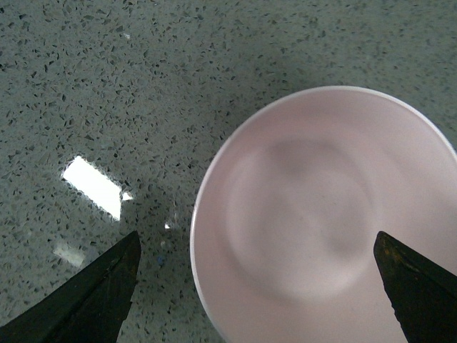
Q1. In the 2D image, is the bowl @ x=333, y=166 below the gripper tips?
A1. No.

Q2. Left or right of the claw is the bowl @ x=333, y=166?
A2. From what I can see, right.

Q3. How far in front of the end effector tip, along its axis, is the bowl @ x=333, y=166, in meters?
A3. 0.06 m more.

